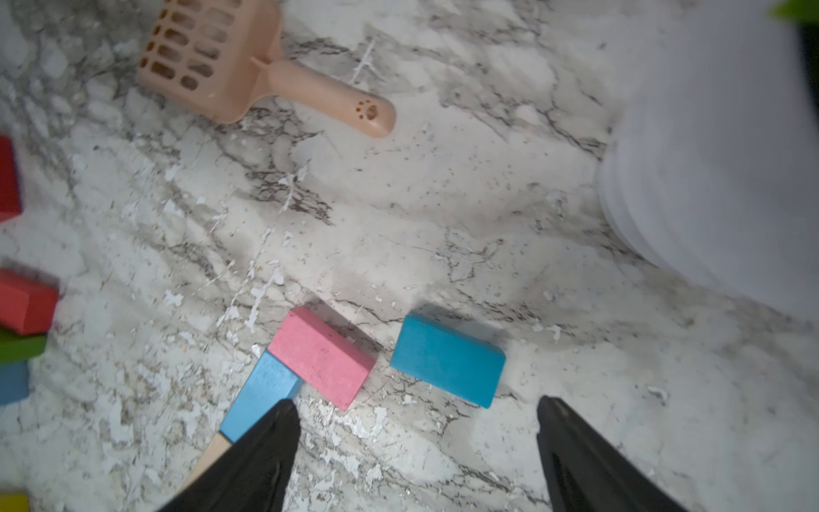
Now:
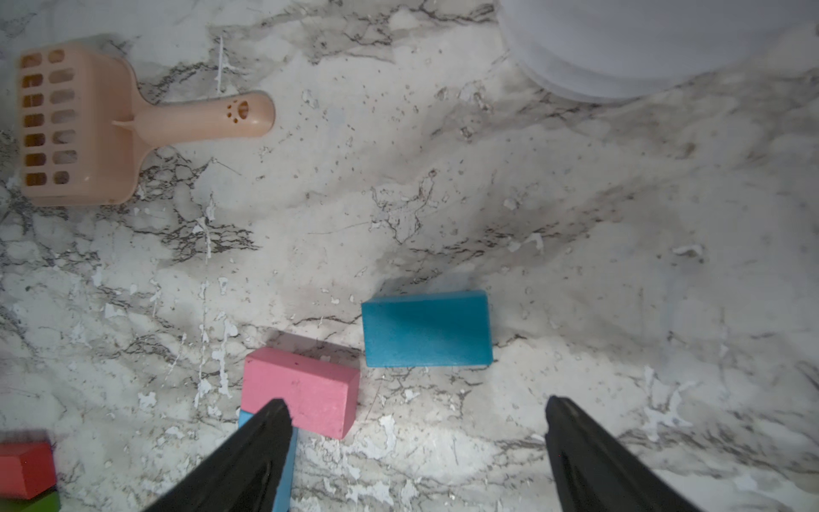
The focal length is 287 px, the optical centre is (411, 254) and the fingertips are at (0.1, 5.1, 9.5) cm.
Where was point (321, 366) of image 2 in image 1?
[348, 346]
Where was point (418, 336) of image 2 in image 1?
[441, 361]
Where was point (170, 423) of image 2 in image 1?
[187, 328]
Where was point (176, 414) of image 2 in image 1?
[196, 323]
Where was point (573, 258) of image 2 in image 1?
[576, 358]
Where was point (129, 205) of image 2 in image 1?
[229, 129]
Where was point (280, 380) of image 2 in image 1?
[311, 342]
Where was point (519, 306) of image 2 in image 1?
[522, 373]
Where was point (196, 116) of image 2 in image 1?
[327, 92]
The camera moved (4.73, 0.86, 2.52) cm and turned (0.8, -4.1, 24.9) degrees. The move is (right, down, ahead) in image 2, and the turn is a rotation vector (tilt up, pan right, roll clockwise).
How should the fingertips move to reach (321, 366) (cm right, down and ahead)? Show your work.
Match in image 1: (348, 346)
Lens distortion: small
Corrected for the turn = (348, 346) rotated by (-0.8, 4.1, -24.9) degrees = (413, 363)
Disparity in x = 413 - 321 = 92 px
Pixels from centre = 413 - 411 = 2 px
Depth = (focal length * move right - pixels from centre * move ahead) / disparity = (287 * 4.73 - 2 * 2.52) / 92 = (1357.51 - 5.04) / 92 = 1352.47 / 92 = 14.7 cm
Right of the camera: about -4.6 cm
Down from the camera: about 5.4 cm
Offset = (right, down, depth) - fingertips = (-4.6, 5.4, 14.7) - (0.1, 5.1, 9.5) = (-4.7, 0.3, 5.2) cm
If I closed now, would that point be between the fingertips? no
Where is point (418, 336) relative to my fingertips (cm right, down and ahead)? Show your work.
Match in image 1: (441, 361)
Lens distortion: small
Corrected for the turn = (441, 361) rotated by (-0.8, 4.1, -24.9) degrees = (506, 340)
Disparity in x = 506 - 418 = 88 px
Pixels from centre = 506 - 411 = 95 px
Depth = (focal length * move right - pixels from centre * move ahead) / disparity = (287 * 4.73 - 95 * 2.52) / 88 = (1357.51 - 239.4) / 88 = 1118.11 / 88 = 12.7 cm
Right of the camera: about 0.3 cm
Down from the camera: about 3.4 cm
Offset = (right, down, depth) - fingertips = (0.3, 3.4, 12.7) - (0.1, 5.1, 9.5) = (0.2, -1.7, 3.2) cm
If I closed now, would that point be between the fingertips? no
